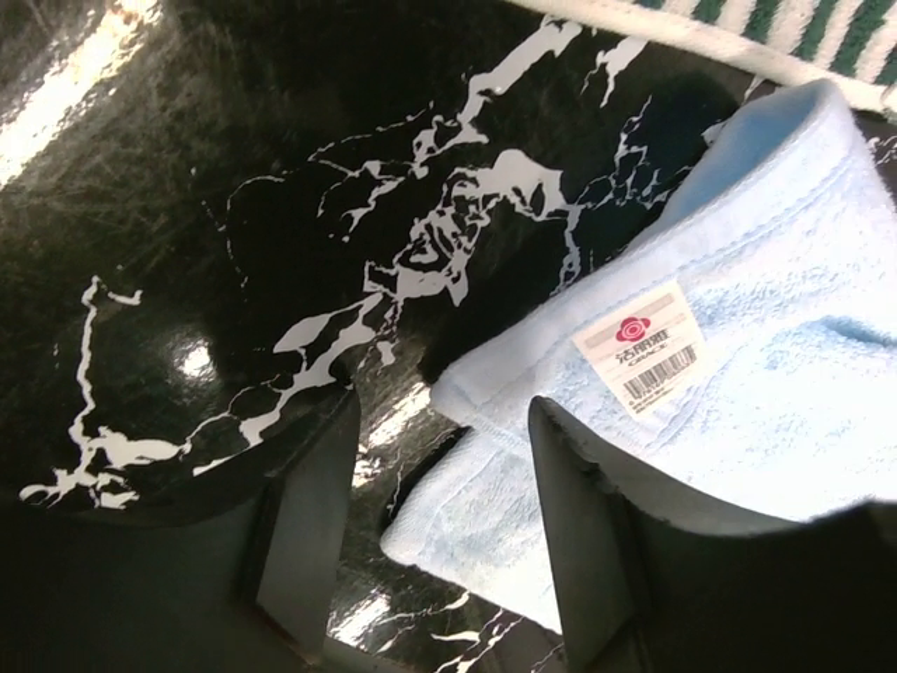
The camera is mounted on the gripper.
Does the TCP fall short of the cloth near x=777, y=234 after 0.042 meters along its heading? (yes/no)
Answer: No
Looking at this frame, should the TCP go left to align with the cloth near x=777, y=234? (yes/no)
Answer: No
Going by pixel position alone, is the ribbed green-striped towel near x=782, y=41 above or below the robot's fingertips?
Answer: Above
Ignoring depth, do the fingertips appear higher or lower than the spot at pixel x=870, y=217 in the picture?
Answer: Lower
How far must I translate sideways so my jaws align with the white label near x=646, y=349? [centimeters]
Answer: 5.7 centimeters to the right
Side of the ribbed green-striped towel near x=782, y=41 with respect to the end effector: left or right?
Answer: Right
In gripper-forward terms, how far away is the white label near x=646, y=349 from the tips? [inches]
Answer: Around 0.7 inches
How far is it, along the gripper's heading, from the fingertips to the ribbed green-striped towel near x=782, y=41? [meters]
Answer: Around 0.063 meters
